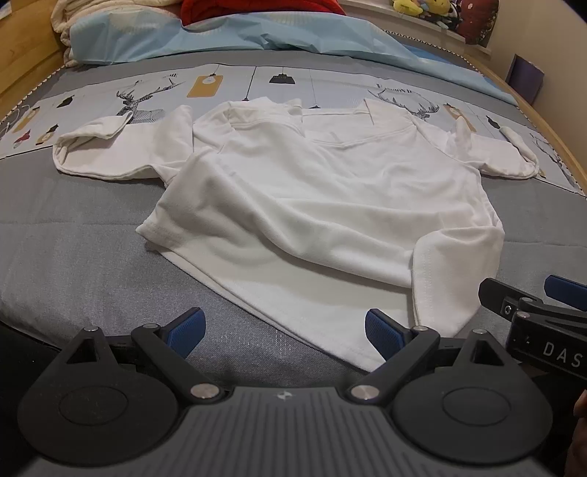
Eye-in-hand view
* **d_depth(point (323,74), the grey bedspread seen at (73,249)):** 31 centimetres.
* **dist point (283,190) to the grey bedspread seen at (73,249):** 28 centimetres.
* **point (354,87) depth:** 54 centimetres.
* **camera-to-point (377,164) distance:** 37 centimetres.
